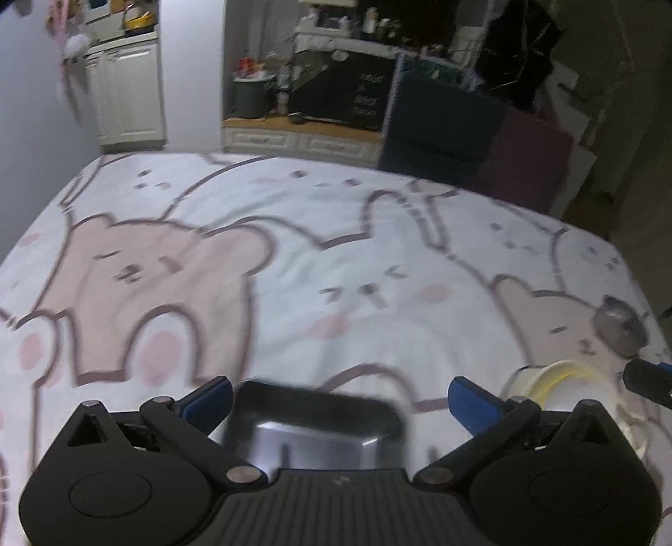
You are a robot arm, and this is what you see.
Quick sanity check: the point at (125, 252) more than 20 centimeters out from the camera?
Yes.
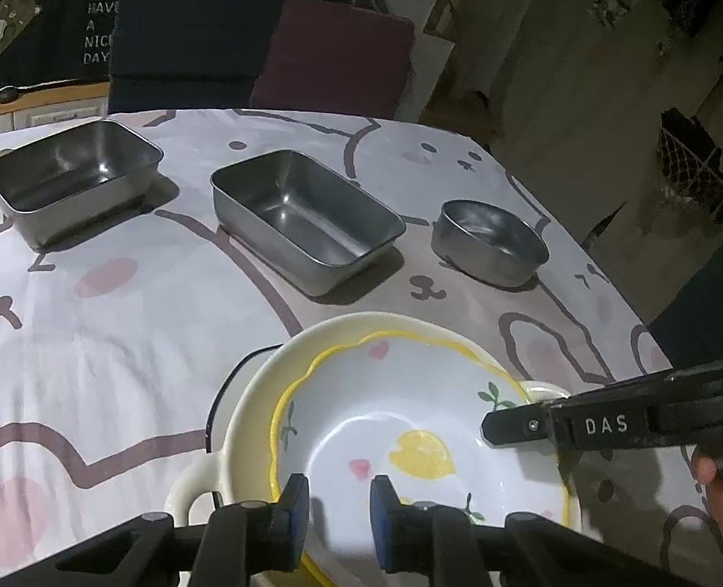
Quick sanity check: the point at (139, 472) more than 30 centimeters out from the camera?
No.
